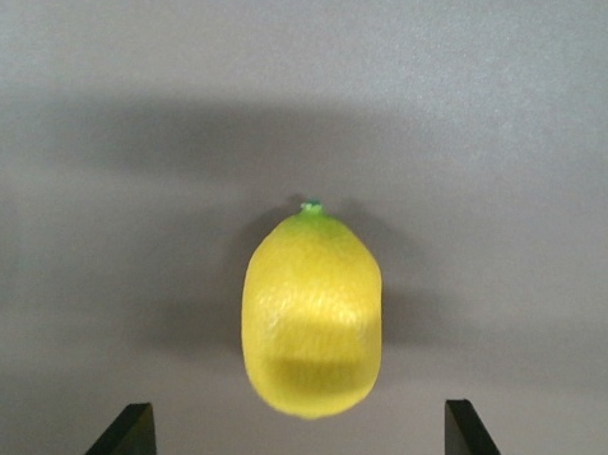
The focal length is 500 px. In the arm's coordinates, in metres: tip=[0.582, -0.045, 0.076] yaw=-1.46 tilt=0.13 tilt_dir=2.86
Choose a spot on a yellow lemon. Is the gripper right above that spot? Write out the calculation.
Yellow lemon: at (311, 314)
Going straight down, the gripper lands at: (305, 377)
Error right in the picture ≈ 0.003 m
Error up in the picture ≈ 0.025 m
Picture right, in the arm's axes = (cos(yaw), sin(yaw)) = (cos(-1.46), sin(-1.46)) = (0.111, -0.994)
Picture up, in the arm's axes = (-sin(yaw), cos(yaw)) = (0.994, 0.111)
Move = error right · picture right + error up · picture up = 0.003 · (0.111, -0.994) + 0.025 · (0.994, 0.111) = (0.025, 0.000) m
Target = tip + move = (0.582, -0.045) + (0.025, 0.000) = (0.607, -0.045) m
Length of the move = √(0.025² + 0.000²) = 0.025 m
Lined up (within 0.02 m)? 0.025 ≥ 0.02, so no
